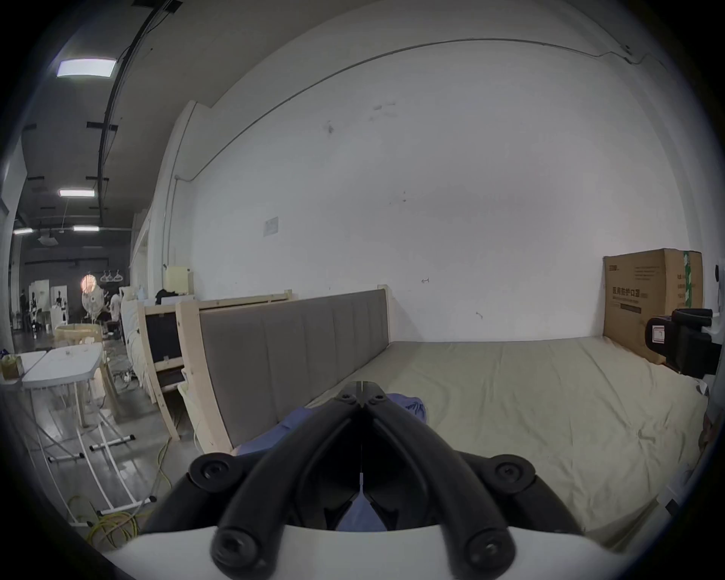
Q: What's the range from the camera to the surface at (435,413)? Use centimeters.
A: 54.0 cm.
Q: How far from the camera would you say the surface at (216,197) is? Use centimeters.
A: 237.7 cm.
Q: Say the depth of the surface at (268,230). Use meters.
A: 1.907 m.
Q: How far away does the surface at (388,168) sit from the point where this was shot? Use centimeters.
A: 137.0 cm.
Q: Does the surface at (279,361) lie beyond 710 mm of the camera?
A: Nope.
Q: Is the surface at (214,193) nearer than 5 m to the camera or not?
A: Yep.
